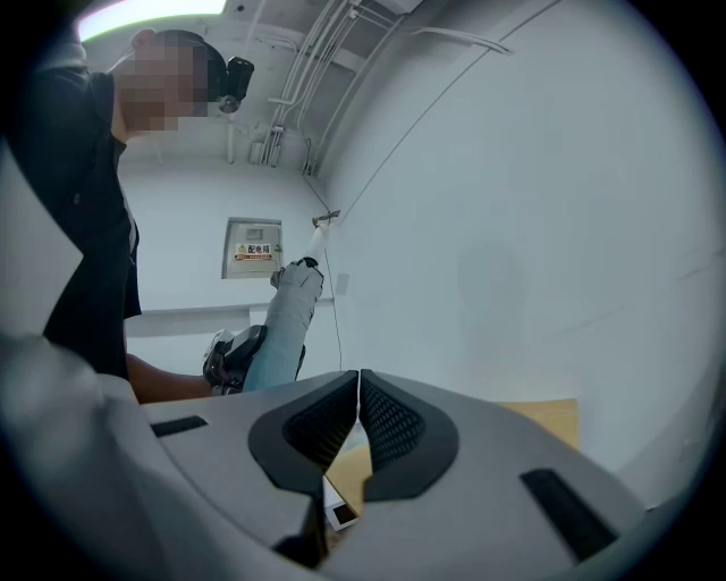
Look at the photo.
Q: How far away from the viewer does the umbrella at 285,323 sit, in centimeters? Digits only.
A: 21.1
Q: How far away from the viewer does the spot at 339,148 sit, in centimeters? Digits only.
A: 145.6
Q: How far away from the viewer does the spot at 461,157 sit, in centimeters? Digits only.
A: 57.4
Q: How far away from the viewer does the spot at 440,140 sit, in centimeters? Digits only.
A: 63.5
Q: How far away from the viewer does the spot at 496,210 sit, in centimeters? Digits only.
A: 50.3
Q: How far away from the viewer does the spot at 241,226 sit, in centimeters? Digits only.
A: 123.0
